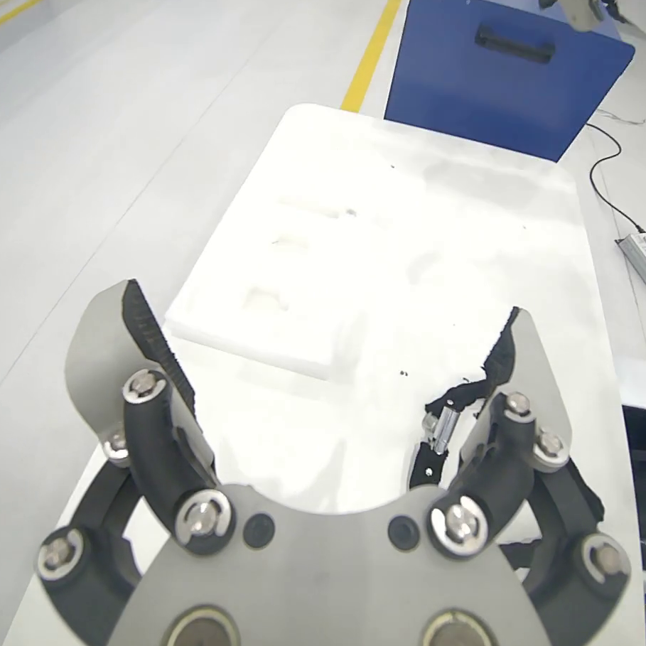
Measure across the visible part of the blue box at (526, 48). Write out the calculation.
Actual span ≈ 40.6 cm
Edges: (406, 19), (621, 72)
Apparent span = √((621 − 406)² + (72 − 19)²) = 221 px
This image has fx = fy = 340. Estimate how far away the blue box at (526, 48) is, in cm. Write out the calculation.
Depth = focal length × actual span / apparent span = 340 × 40.6 / 221 = 62.5 cm
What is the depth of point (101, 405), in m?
0.07
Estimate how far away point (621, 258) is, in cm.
141.6
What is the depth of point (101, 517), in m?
0.07
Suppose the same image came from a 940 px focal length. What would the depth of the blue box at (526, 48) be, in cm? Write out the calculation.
Depth = focal length × actual span / apparent span = 940 × 40.6 / 221 = 172.7 cm
